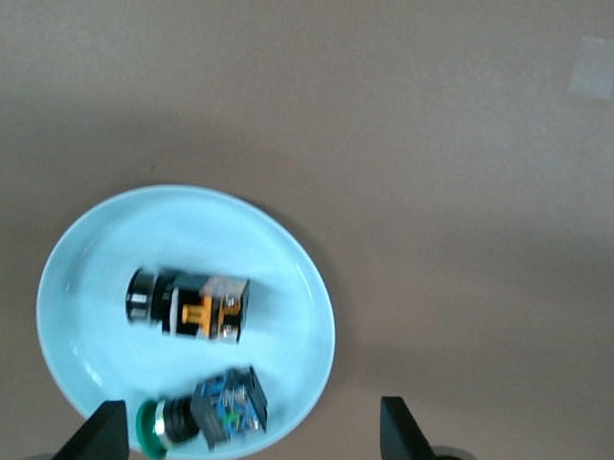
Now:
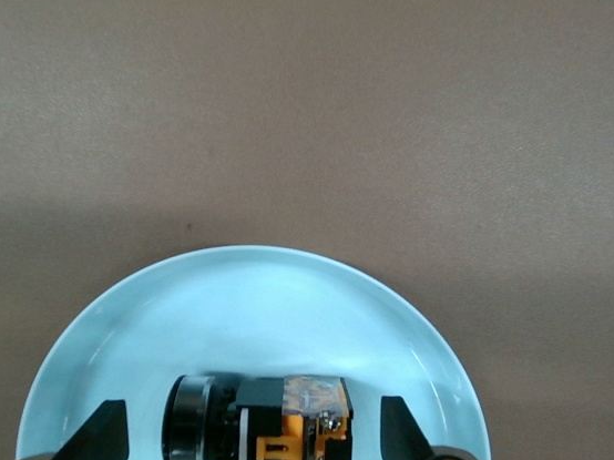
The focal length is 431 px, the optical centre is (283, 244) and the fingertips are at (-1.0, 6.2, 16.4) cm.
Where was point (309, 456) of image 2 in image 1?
[214, 321]
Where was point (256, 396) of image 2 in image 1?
[186, 283]
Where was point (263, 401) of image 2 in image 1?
[189, 287]
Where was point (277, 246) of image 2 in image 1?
[214, 188]
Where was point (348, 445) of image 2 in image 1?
[239, 318]
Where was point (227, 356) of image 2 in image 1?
[175, 257]
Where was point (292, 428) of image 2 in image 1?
[205, 304]
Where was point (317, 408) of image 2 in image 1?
[222, 295]
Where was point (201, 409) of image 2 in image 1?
[150, 287]
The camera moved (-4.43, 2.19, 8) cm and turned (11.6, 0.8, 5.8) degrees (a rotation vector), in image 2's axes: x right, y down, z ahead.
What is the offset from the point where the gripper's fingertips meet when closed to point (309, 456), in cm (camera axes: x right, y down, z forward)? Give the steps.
In image 1: (214, 321)
Lens distortion: small
Corrected for the turn = (214, 321) rotated by (-11.6, -0.8, -5.8) degrees = (217, 423)
Parallax in x = 217 − 309 = -92 px
Pixels from centre = 217 − 283 = -66 px
Depth = (focal length × move right − pixels from centre × move ahead) / parallax = (431 × (-4.43) − (-66) × 8) / (-92) = (-1909.33 − (-528)) / (-92) = -1381.33 / (-92) = 15.0 cm
Right of the camera = (x − centre x) × depth / focal length = (309 − 283) × 15.0 / 431 = 0.9 cm
Down from the camera = (y − centre y) × depth / focal length = (456 − 244) × 15.0 / 431 = 7.4 cm
From the fingertips = (right, down, depth) − fingertips = (0.9, 7.4, 15.0) − (-1.0, 6.2, 16.4) = (1.9, 1.2, -1.4) cm
Would the fingertips close on that exact spot? maybe
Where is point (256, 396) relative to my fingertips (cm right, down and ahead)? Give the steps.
In image 1: (186, 283)
Lens distortion: small
Corrected for the turn = (186, 283) rotated by (-11.6, -0.8, -5.8) degrees = (185, 385)
Parallax in x = 185 − 256 = -71 px
Pixels from centre = 185 − 283 = -98 px
Depth = (focal length × move right − pixels from centre × move ahead) / parallax = (431 × (-4.43) − (-98) × 8) / (-71) = (-1909.33 − (-784)) / (-71) = -1125.33 / (-71) = 15.8 cm
Right of the camera = (x − centre x) × depth / focal length = (256 − 283) × 15.8 / 431 = -1.0 cm
Down from the camera = (y − centre y) × depth / focal length = (396 − 244) × 15.8 / 431 = 5.6 cm
From the fingertips = (right, down, depth) − fingertips = (-1.0, 5.6, 15.8) − (-1.0, 6.2, 16.4) = (0.0, -0.6, -0.6) cm
Would the fingertips close on that exact spot? yes
